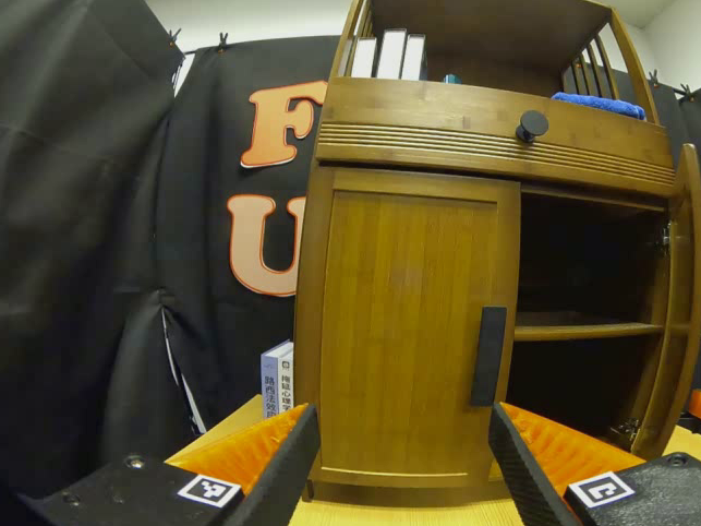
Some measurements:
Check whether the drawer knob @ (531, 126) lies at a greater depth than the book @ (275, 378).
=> no
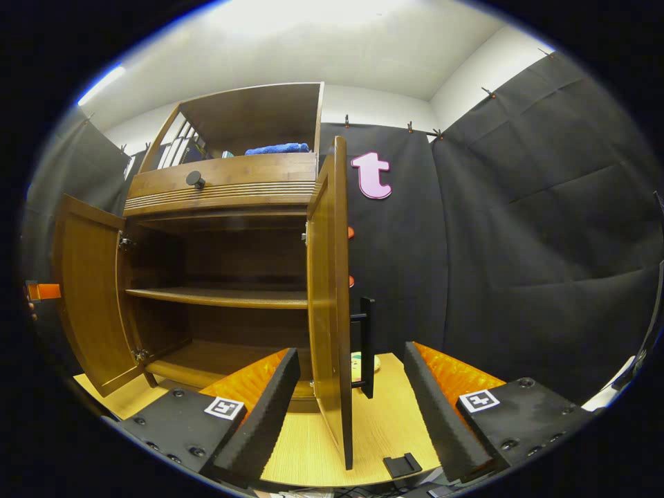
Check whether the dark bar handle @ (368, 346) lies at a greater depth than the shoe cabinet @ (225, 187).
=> no
